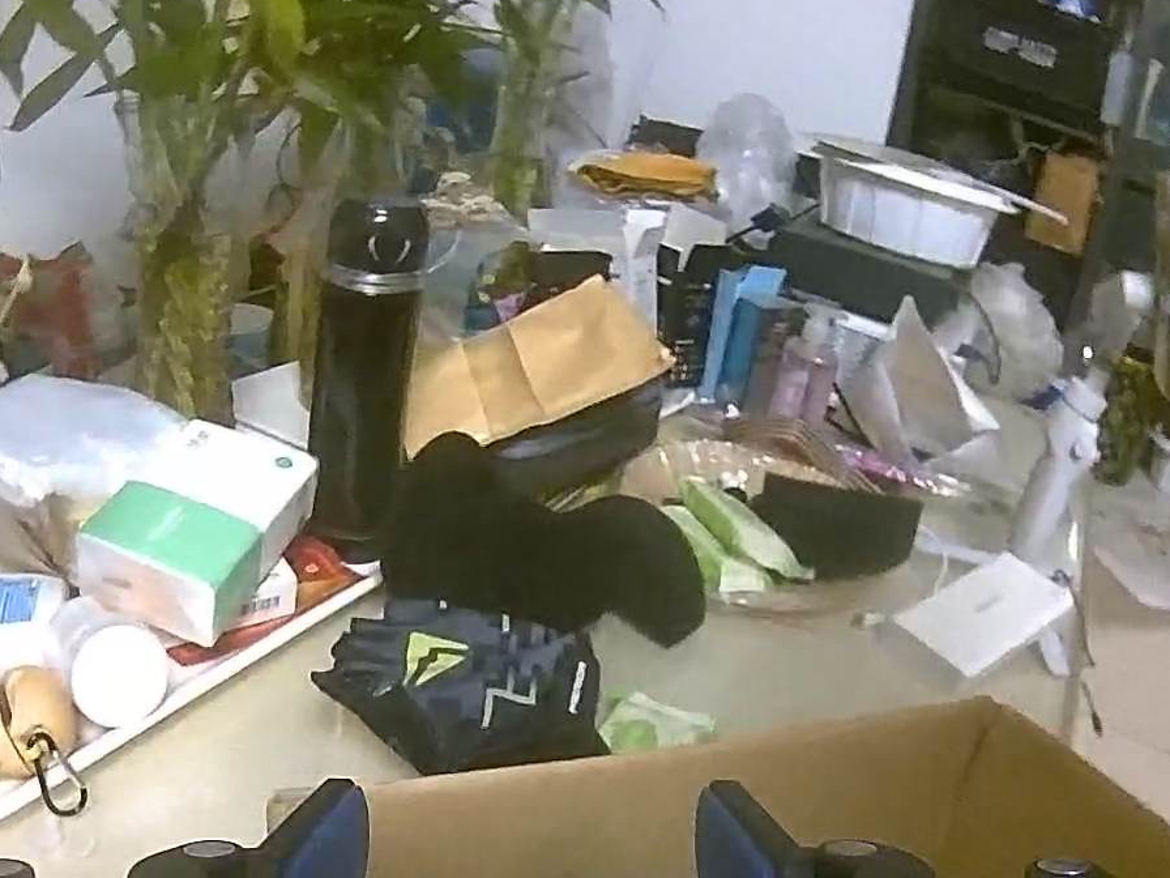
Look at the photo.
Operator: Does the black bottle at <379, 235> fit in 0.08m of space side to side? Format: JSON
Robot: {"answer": true}
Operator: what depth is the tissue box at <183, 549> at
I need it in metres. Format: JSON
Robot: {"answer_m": 0.491}
